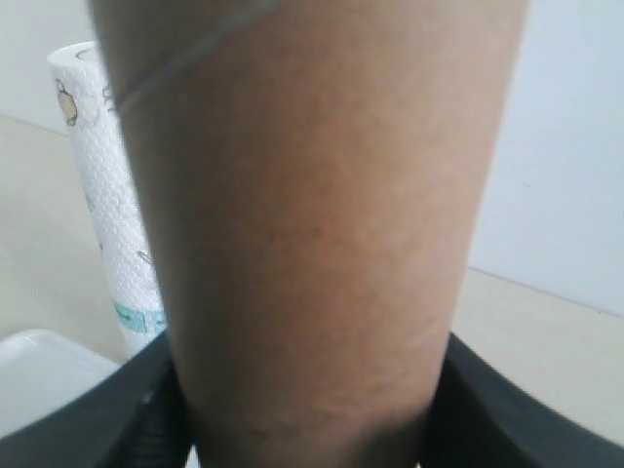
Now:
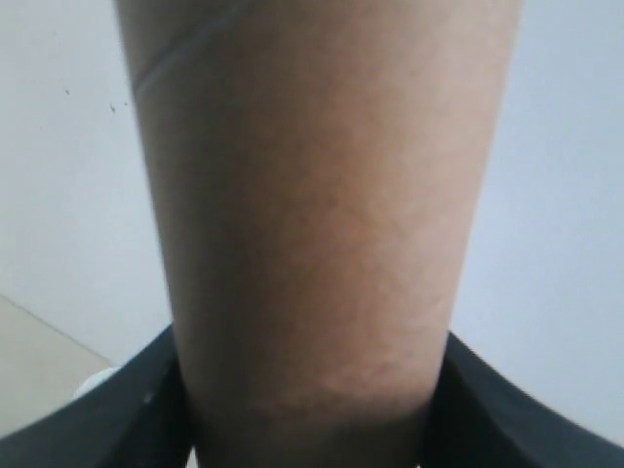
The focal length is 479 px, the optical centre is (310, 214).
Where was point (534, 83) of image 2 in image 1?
out of view
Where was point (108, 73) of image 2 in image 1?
out of view
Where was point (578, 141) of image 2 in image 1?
out of view
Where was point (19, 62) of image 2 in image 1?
out of view
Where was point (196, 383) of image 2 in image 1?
on the gripper
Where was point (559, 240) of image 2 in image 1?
out of view
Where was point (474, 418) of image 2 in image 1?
on the gripper
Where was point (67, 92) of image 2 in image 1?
out of view
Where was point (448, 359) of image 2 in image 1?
on the gripper
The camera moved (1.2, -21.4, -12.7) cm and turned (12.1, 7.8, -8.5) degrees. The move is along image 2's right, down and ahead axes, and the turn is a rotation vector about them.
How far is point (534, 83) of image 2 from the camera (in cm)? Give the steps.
In image 1: out of view, so can't triangulate
Depth ≈ 39.8 cm
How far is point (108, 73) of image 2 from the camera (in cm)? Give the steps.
In image 1: out of view, so can't triangulate
Depth ≈ 60.2 cm
